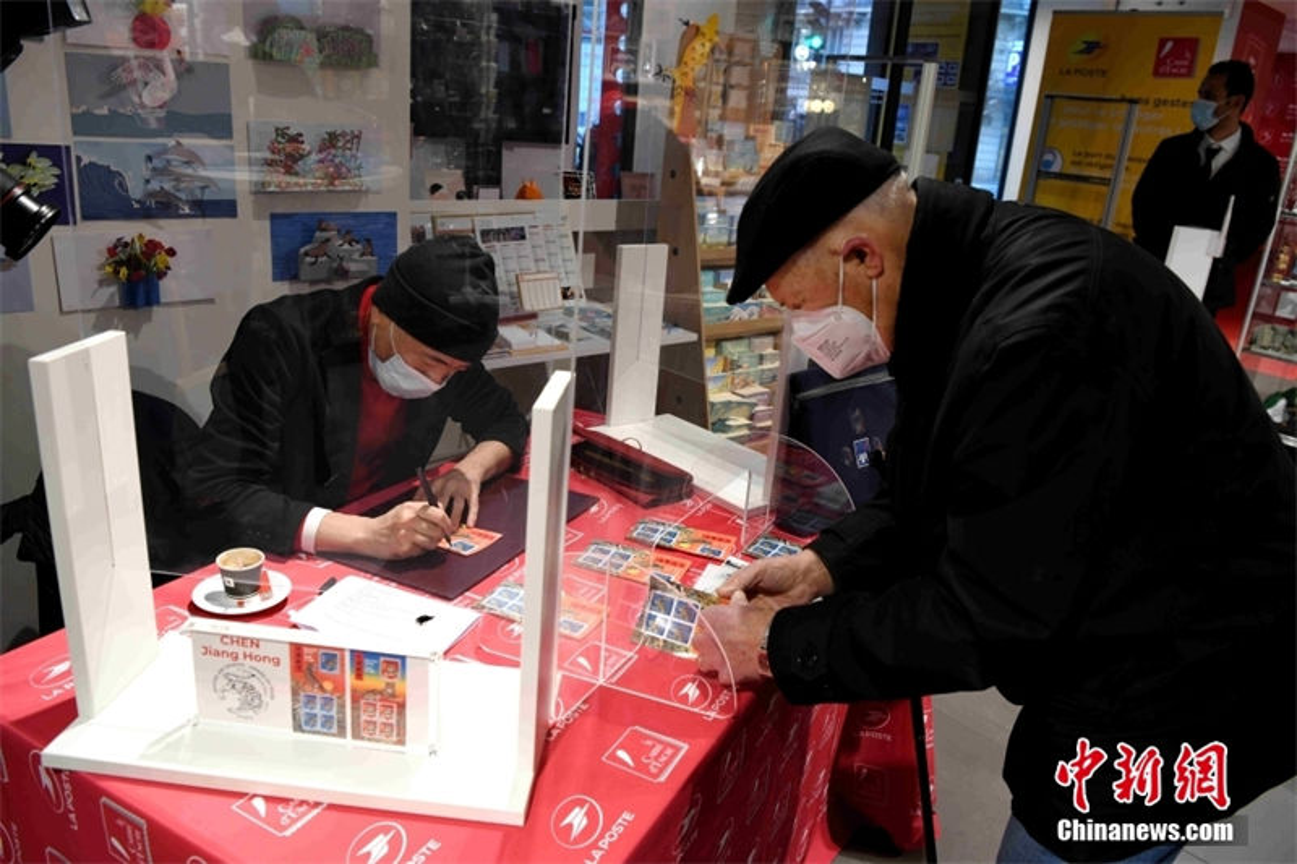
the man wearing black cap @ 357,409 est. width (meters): 0.421
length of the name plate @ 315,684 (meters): 0.301
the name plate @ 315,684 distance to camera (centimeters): 139.8
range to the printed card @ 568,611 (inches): 64.5
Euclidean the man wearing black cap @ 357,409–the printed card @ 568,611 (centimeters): 42.6
